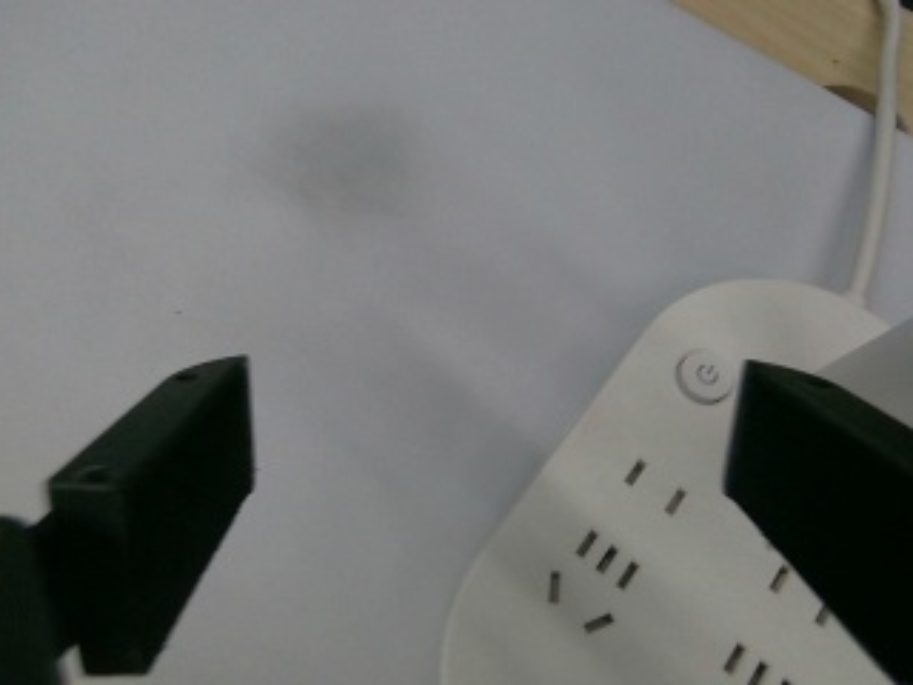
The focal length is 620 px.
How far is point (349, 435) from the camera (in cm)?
20.7
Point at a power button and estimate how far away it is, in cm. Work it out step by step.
Position in the image: (703, 372)
Edge pixels: (684, 357), (724, 397)
Span in pixels = sqrt((724 - 684)**2 + (397 - 357)**2) = 57 px
Physical span ~ 1.6 cm
Depth = focal length * physical span / span in pixels = 620 * 1.6 / 57 = 17.4 cm
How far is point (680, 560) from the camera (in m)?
0.161
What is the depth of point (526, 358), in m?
0.215
